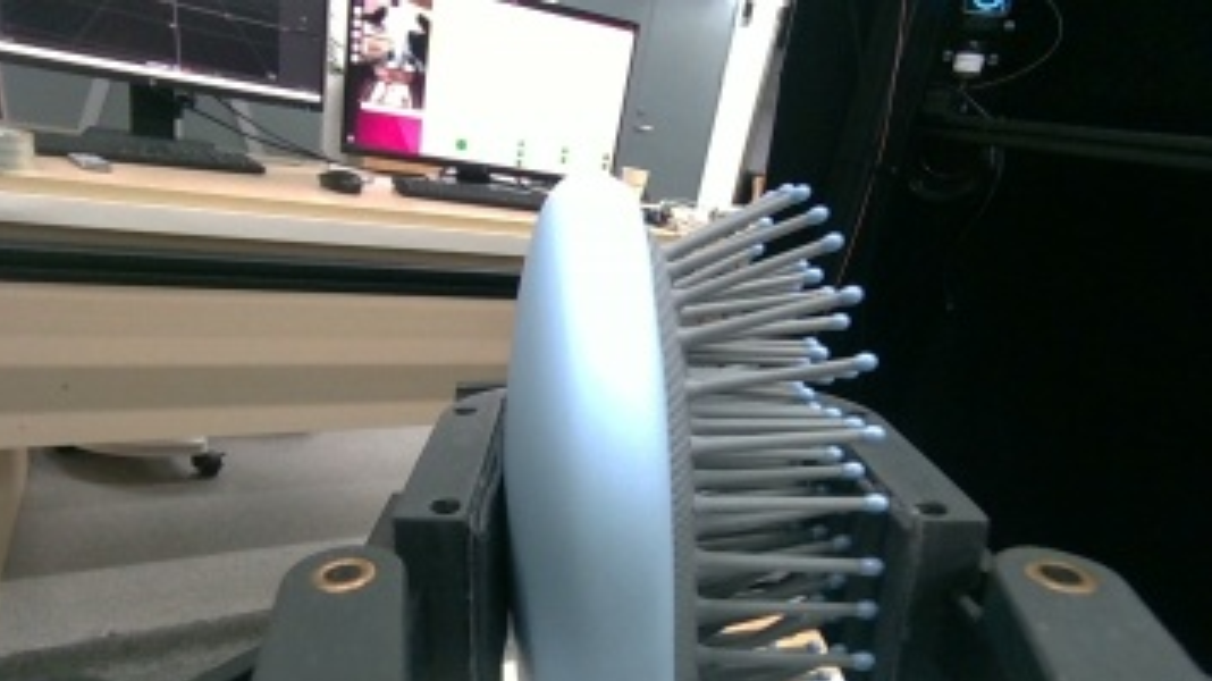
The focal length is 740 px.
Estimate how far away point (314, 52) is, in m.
1.44
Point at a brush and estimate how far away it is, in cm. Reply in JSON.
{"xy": [668, 628], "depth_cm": 7.0}
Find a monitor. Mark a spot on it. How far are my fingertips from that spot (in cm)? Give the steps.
Where the fingertips would meet: pixel (639, 457), depth ≈ 11.4 cm
Monitor: pixel (488, 80), depth ≈ 153.6 cm
Forward = object depth - fingertip depth = 153.6 - 11.4 = 142.2 cm
Right of the fingertips ≈ -19.4 cm
Down from the fingertips ≈ -69.3 cm
Distance = √(forward² + right² + down²) = √(142.2² + (-19.4)² + (-69.3)²) = 159.4 cm
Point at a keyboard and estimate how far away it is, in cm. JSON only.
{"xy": [127, 148], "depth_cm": 126.5}
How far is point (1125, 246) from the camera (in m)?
1.07
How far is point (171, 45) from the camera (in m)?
1.33
